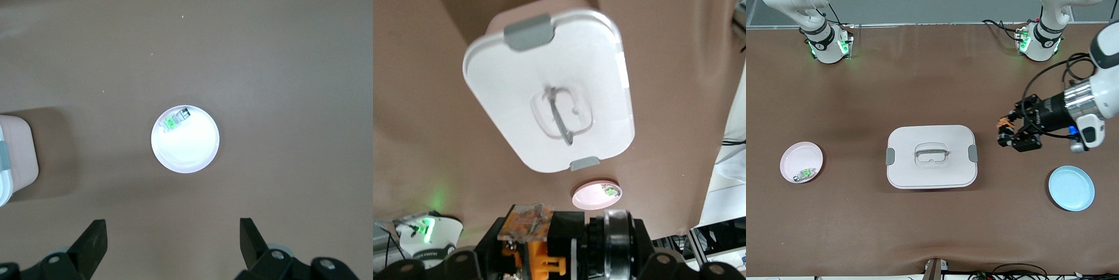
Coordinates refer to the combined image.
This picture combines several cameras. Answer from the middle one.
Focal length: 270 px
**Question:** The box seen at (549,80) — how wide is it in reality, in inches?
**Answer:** Best guess: 9.4 inches.

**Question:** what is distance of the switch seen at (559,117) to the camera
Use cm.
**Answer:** 47.8 centimetres, roughly.

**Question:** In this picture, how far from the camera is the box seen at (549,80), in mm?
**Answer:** That's 421 millimetres.

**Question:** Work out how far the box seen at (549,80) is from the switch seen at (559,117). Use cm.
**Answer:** Close to 7.9 centimetres.

